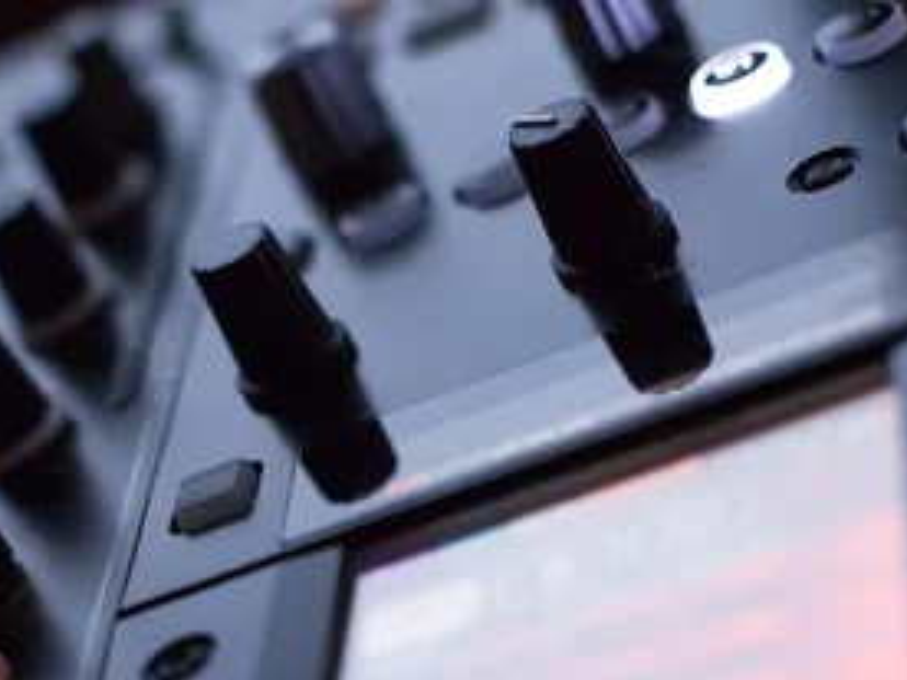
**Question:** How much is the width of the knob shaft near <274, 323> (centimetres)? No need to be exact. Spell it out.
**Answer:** One centimetre

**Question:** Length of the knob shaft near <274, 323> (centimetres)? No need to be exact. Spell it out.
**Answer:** Two centimetres

